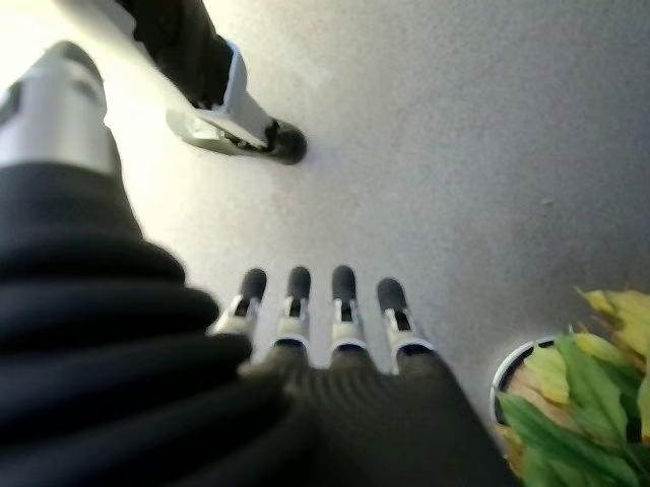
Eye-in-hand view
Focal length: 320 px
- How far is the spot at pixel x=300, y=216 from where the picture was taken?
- 43.5 cm
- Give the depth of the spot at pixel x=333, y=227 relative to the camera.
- 43.7 cm
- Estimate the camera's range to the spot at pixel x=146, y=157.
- 40.8 cm
